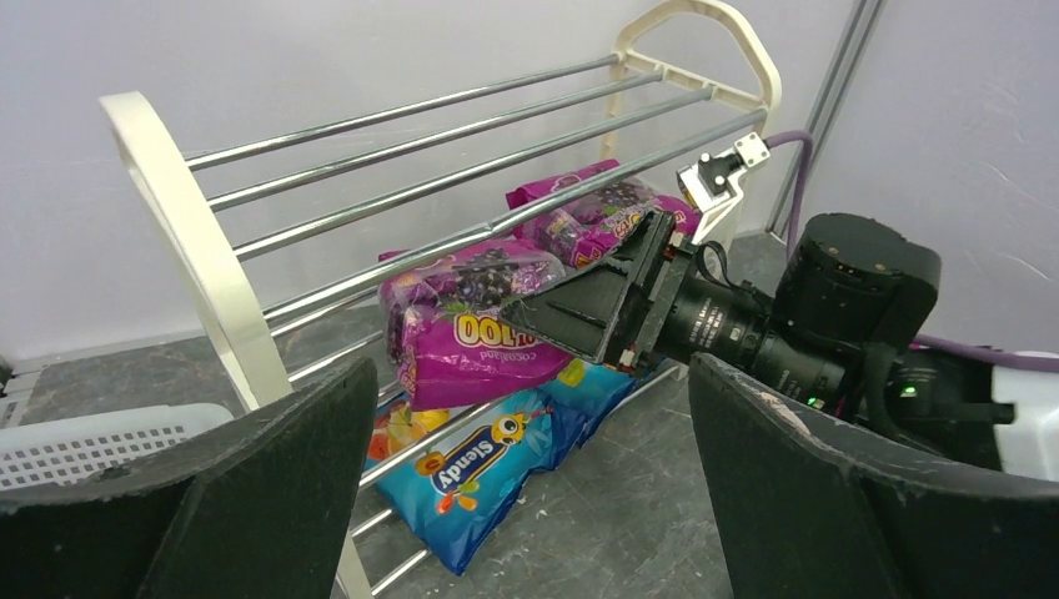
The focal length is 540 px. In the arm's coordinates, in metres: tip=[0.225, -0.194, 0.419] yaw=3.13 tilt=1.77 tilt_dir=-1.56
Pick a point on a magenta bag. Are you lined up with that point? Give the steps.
Magenta bag: pixel (465, 361)
Going straight down, the gripper lands: below the picture
Offset right in the picture ≈ -0.038 m
Offset up in the picture ≈ 0.155 m
Picture right, in the arm's axes = (cos(yaw), sin(yaw)) = (cos(3.13), sin(3.13)) = (-1.000, 0.012)
Picture up, in the arm's axes = (-sin(yaw), cos(yaw)) = (-0.012, -1.000)
Move = offset right * picture right + offset up * picture up = -0.038 * (-1.000, 0.012) + 0.155 * (-0.012, -1.000) = (0.036, -0.155) m
Goal = tip + move = (0.225, -0.194) + (0.036, -0.155) = (0.261, -0.349) m
Length of the move = sqrt(0.036^2 + (-0.155)^2) = 0.159 m
Lined up (within 0.02 m)? 0.159 >= 0.02, so no
